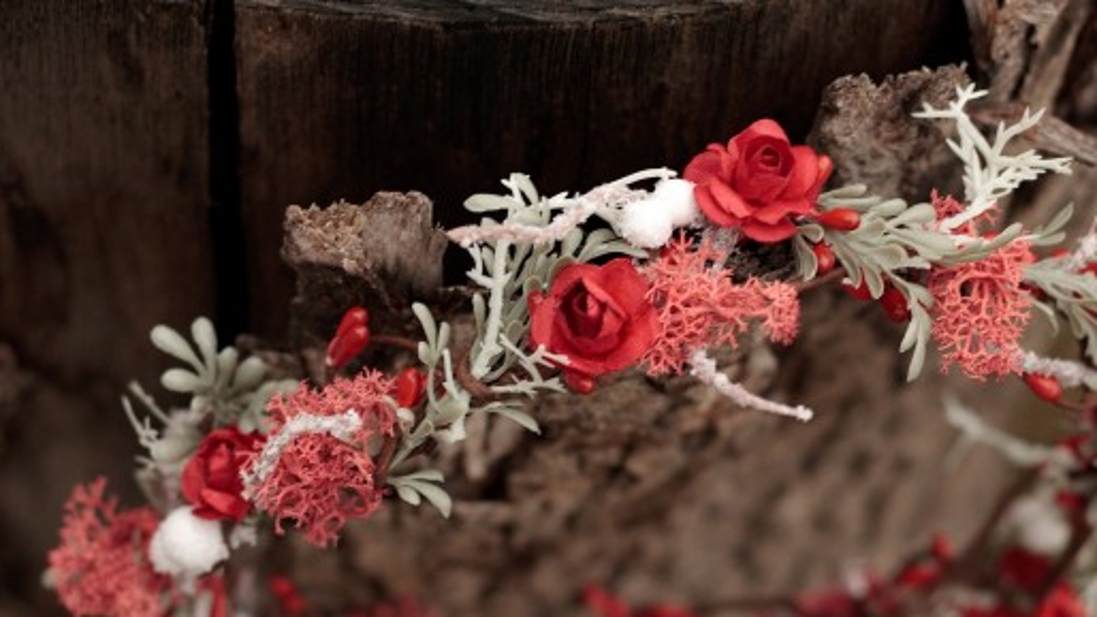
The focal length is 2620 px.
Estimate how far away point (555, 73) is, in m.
0.42
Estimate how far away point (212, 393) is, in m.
0.44
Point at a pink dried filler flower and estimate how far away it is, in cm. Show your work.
Position in the image: (323, 455)
Edges: (278, 530), (374, 370)
Apparent size = sqrt((374 - 278)^2 + (530 - 370)^2) = 187 px
Physical size ≈ 3.0 cm
Distance from the camera = focal length * physical size / apparent size = 2620 * 3.0 / 187 = 42.0 cm
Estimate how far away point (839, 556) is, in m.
0.54
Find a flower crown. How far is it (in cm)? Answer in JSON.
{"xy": [654, 325], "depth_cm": 40.5}
